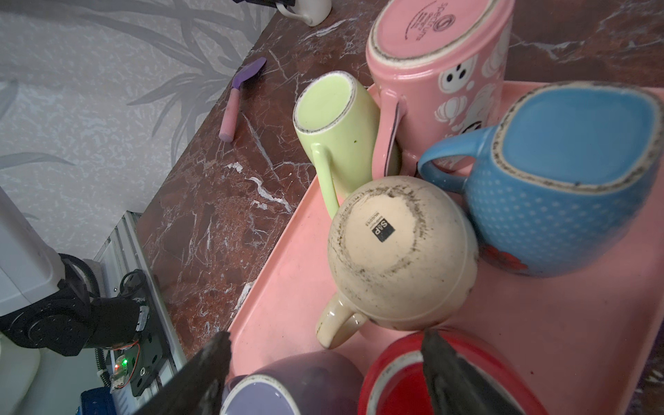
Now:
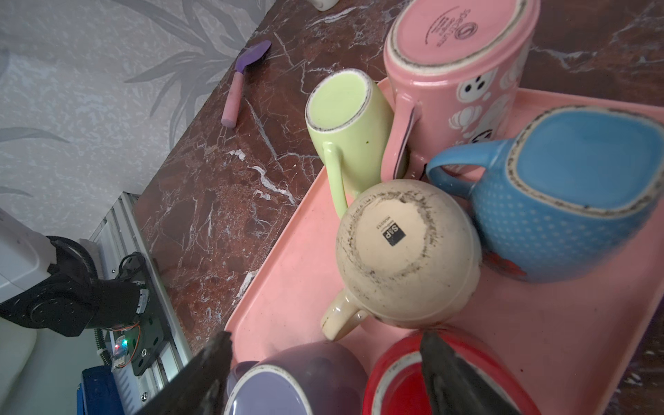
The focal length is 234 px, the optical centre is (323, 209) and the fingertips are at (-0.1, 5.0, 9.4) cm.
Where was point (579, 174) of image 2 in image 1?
[567, 151]
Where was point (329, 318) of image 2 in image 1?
[323, 324]
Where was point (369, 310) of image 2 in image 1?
[363, 312]
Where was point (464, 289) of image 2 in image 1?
[460, 284]
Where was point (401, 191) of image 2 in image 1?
[389, 186]
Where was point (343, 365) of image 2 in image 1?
[342, 374]
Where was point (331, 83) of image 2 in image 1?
[317, 87]
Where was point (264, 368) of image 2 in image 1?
[255, 378]
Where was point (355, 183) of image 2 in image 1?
[347, 184]
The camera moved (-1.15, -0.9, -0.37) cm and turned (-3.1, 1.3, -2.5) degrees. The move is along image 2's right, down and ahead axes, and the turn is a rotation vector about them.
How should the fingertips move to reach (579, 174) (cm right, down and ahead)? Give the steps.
Match in image 1: (567, 151)
Lens distortion: small, but non-square pixels can throw off triangulation
Depth by eye: about 10.2 cm
Right of the camera = (x - centre x) * depth / focal length = (579 - 323) * 10.2 / 234 = 11.2 cm
Down from the camera = (y - centre y) * depth / focal length = (174 - 209) * 10.2 / 234 = -1.5 cm
From the fingertips = (right, down, depth) - fingertips = (11.2, -1.5, 10.2) - (-0.1, 5.0, 9.4) = (11.3, -6.5, 0.8) cm
Between the fingers? no
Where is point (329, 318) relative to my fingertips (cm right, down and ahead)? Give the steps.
Match in image 1: (323, 324)
Lens distortion: small
Corrected for the turn = (323, 324) rotated by (3.1, -1.3, 2.5) degrees = (313, 309)
Shift in x = 313 - 329 = -16 px
Pixels from centre = 313 - 323 = -10 px
Depth = (focal length * move right - pixels from centre * move ahead) / shift = (234 * (-1.15) - (-10) * (-0.37)) / (-16) = (-269.1 - 3.7) / (-16) = -272.8 / (-16) = 17.1 cm
Right of the camera: about 0.5 cm
Down from the camera: about 7.5 cm
From the fingertips = (right, down, depth) - fingertips = (0.5, 7.5, 17.1) - (-0.1, 5.0, 9.4) = (0.6, 2.5, 7.7) cm
Between the fingers? no
